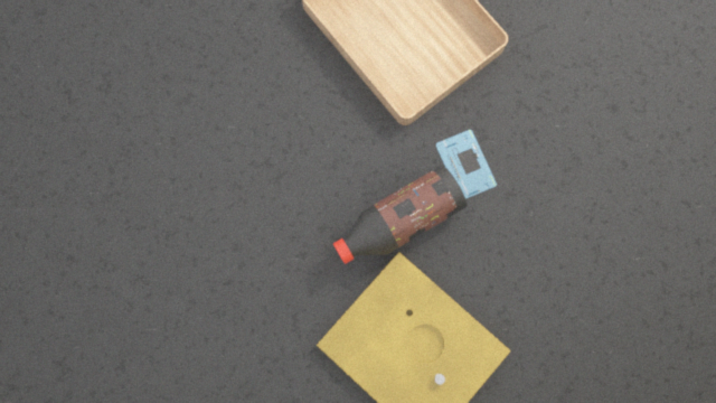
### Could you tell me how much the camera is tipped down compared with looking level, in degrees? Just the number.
80

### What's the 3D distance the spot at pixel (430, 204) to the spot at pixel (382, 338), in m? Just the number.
0.183

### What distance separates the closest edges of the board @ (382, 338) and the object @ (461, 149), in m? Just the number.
0.111

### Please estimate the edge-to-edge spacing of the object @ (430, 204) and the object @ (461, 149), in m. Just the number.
0.006

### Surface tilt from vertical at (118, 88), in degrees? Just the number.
90

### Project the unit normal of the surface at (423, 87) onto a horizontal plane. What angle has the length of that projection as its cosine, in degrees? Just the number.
90

